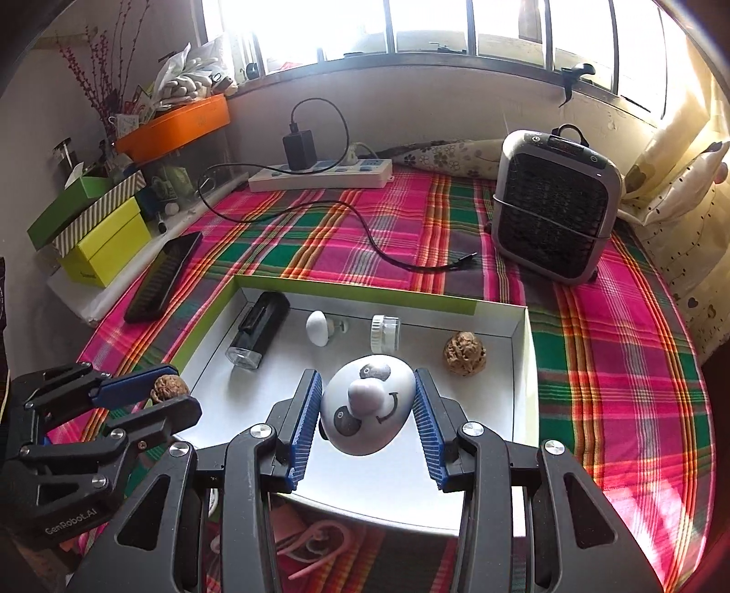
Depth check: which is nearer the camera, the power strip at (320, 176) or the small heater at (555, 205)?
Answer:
The small heater
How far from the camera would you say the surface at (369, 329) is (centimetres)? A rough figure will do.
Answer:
21cm
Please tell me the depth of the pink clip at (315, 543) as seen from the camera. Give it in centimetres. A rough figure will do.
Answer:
11cm
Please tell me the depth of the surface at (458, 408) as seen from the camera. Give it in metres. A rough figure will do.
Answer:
0.09m
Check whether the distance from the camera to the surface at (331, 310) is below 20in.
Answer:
Yes
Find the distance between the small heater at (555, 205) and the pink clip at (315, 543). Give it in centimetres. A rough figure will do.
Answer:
29cm
